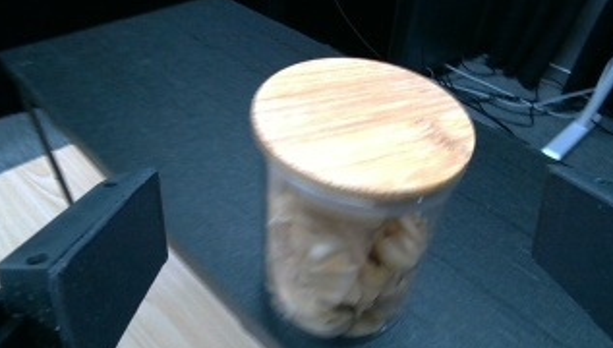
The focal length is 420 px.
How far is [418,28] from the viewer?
1.829m

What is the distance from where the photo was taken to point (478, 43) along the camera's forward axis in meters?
2.344

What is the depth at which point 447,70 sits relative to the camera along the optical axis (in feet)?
7.330

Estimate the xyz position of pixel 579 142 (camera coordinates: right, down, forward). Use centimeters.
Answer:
(120.1, -14.2, 182.8)

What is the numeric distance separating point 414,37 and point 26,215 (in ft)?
5.710

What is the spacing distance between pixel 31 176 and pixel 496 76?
7.542 ft

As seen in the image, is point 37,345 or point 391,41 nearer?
point 37,345

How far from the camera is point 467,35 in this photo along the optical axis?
7.359 feet

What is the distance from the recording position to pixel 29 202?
461 millimetres

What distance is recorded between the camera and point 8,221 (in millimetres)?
440

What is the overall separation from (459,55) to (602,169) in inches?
37.36

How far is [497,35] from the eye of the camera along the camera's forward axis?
223.0 centimetres

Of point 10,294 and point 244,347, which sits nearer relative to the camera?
point 10,294

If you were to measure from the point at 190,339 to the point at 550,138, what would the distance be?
6.334 ft

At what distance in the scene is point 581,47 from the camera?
6.804 feet

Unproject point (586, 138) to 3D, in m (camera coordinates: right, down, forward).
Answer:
(1.266, -0.163, 1.871)

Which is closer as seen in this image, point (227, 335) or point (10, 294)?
point (10, 294)
